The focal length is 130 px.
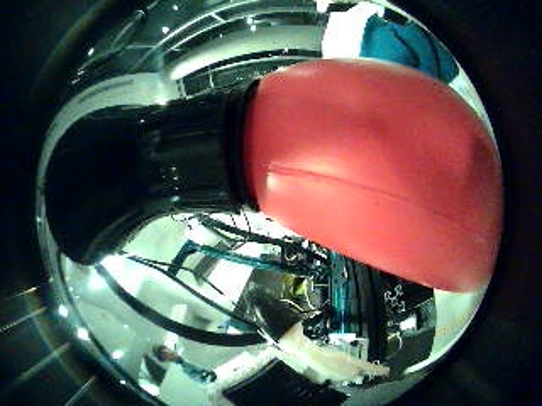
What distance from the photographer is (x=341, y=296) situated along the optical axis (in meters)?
0.240

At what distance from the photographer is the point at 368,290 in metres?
0.169

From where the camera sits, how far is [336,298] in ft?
0.863

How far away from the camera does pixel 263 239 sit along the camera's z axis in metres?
0.422

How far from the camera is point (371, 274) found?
19.2 cm

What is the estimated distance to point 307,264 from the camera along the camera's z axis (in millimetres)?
580
